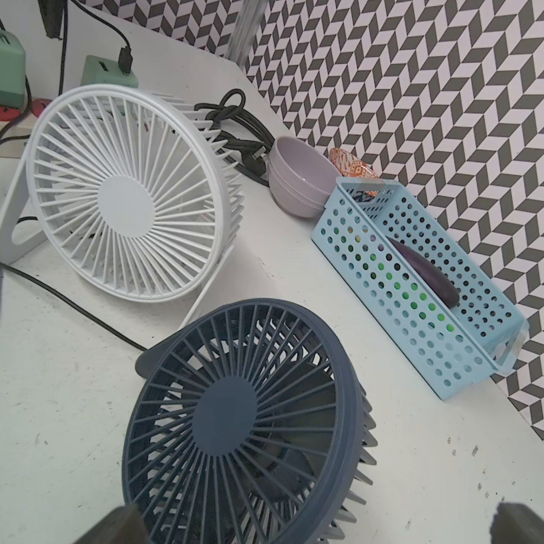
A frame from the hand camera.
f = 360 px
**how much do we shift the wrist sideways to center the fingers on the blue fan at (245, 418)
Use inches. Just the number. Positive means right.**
-1.0

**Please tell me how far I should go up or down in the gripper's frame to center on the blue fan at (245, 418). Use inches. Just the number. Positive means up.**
-1.3

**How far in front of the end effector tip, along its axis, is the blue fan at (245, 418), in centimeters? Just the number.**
6.9

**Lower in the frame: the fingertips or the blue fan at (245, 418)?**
the fingertips

